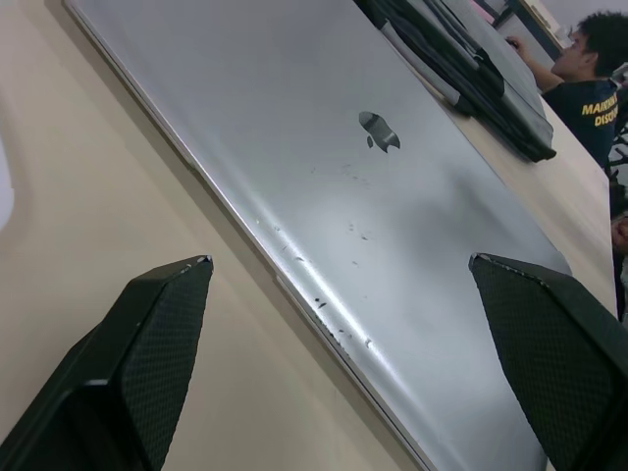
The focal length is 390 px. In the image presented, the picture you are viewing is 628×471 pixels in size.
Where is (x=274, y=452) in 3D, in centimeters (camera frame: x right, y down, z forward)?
(-1.1, 6.3, 11.0)

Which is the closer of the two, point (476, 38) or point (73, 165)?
point (73, 165)

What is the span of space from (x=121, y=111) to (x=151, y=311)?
0.101 meters

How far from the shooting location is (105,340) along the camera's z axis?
0.200ft

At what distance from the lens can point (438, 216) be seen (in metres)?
0.208

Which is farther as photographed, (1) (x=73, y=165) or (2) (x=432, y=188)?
(2) (x=432, y=188)

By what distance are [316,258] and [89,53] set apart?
4.53 inches

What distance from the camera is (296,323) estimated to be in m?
0.133

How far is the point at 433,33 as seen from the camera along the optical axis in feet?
1.303

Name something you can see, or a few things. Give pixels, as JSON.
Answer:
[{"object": "person", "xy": [589, 70]}]

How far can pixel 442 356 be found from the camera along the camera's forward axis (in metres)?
0.158

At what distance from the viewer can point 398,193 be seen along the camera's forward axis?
0.652 ft

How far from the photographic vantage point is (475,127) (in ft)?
1.262

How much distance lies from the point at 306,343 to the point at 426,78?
328mm

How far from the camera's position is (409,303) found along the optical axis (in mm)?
163

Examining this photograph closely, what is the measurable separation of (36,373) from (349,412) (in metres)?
0.091

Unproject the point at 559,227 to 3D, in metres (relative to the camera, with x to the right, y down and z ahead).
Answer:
(0.237, -0.008, 0.362)

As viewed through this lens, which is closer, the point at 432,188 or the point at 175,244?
the point at 175,244
